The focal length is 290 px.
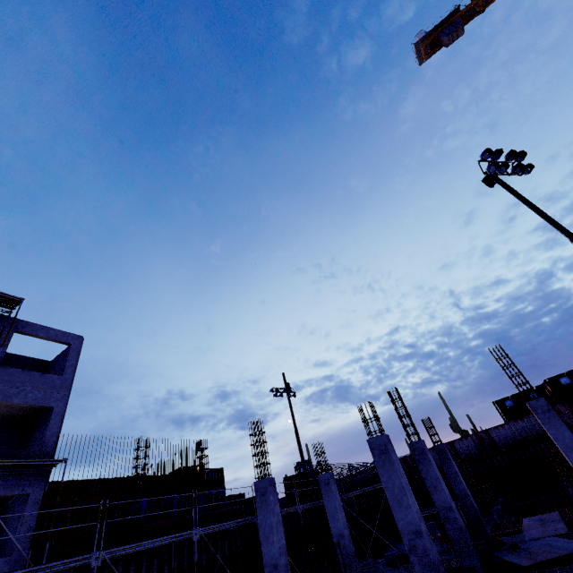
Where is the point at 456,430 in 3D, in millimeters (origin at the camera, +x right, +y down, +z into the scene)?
(25075, 21238, 42344)

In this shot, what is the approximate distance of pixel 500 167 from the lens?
1434 centimetres

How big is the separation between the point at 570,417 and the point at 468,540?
2661cm

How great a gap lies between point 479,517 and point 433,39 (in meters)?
56.1

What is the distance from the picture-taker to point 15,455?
13.7 metres

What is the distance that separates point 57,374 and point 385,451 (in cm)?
2045

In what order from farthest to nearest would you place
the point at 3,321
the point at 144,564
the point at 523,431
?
1. the point at 523,431
2. the point at 3,321
3. the point at 144,564

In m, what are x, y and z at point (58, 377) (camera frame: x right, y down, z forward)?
(-13.41, 5.35, 16.86)

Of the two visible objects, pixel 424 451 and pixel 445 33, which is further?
pixel 445 33

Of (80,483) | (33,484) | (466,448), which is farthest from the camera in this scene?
(466,448)

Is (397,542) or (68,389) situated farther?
(397,542)

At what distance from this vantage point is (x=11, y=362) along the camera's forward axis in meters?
18.7

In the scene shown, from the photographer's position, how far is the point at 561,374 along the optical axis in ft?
106

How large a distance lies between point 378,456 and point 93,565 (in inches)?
380

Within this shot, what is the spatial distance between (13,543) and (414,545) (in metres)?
16.6

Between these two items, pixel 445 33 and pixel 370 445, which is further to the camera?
pixel 445 33

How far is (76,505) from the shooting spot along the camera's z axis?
14578 mm

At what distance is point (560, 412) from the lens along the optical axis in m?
29.5

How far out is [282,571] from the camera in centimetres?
947

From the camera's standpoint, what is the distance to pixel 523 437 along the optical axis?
30344 mm

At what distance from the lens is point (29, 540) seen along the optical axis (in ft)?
41.6

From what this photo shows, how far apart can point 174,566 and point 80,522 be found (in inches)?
234

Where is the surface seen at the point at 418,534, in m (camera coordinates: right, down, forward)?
(3.58, 6.73, 7.77)
